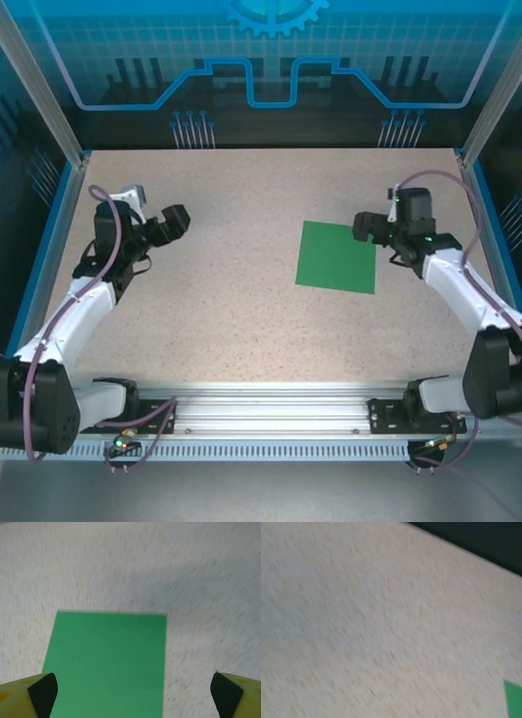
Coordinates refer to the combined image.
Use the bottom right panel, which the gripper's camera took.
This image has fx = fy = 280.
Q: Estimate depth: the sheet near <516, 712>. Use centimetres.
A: I'd say 41.5 centimetres.
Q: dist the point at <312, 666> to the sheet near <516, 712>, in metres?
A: Straight line: 0.314 metres.
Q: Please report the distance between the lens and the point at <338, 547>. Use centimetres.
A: I'd estimate 38.9 centimetres.
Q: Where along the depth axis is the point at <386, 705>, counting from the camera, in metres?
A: 0.311 metres.
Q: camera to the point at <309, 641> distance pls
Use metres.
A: Close to 0.300 metres.
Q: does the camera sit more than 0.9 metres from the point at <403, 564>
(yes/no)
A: No
